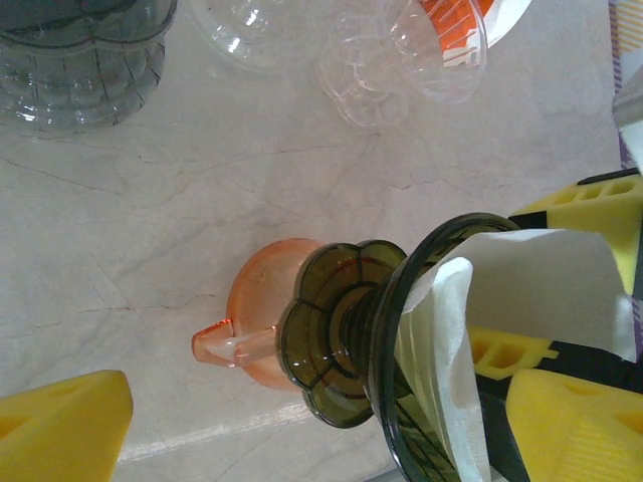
Input: What's the range from the camera to the orange dish @ column 252, row 312? Tell me briefly.
Output: 0.263 m.
Input: Estimate the distance between the camera and the smoky dark dripper @ column 347, row 336. Tell me briefly.
Output: I'd estimate 0.187 m.
Input: Where in the image can you see the white coffee filter?
Output: column 447, row 332
Input: From the camera's point of view, which is nearer: the spot at column 623, row 38 or the spot at column 163, row 257? Tell me briefly.
Output: The nearer one is the spot at column 163, row 257.
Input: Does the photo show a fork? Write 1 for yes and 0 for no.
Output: 0
Input: What's the camera's distance to the spot at column 241, row 304? Tell me briefly.
Output: Depth: 0.259 m.
